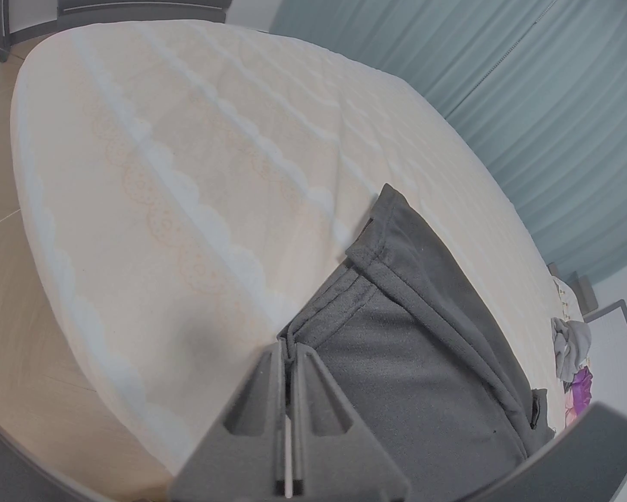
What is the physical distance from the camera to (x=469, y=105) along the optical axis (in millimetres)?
1098

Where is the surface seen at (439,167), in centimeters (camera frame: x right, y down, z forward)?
(24.3, -15.5, 38.3)

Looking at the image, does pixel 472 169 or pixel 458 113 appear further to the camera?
pixel 458 113

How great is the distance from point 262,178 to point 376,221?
8.9 centimetres

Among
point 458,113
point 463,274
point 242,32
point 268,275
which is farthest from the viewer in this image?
point 458,113

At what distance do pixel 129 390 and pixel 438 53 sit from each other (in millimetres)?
1867

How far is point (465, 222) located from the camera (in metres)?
0.32

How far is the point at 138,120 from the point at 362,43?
6.311ft

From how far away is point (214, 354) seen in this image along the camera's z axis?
8.6cm

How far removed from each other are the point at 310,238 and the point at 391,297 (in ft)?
0.21

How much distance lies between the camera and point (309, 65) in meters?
0.32

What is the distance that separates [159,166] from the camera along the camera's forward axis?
4.16 inches

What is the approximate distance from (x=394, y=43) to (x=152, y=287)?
191.4 cm

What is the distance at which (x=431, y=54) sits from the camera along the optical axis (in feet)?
3.48

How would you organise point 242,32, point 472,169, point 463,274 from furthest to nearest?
1. point 472,169
2. point 242,32
3. point 463,274

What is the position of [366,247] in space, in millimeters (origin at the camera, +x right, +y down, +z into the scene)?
(35, -2, 148)

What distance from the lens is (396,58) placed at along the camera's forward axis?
1199mm

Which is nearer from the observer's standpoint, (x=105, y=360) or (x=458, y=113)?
(x=105, y=360)

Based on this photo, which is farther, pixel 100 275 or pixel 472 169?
pixel 472 169

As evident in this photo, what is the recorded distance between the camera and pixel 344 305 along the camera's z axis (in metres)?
0.13

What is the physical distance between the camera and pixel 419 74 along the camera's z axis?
1171 mm

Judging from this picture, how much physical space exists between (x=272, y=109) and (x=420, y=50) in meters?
1.67

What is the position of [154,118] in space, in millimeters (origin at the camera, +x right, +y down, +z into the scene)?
(-109, -91, 116)
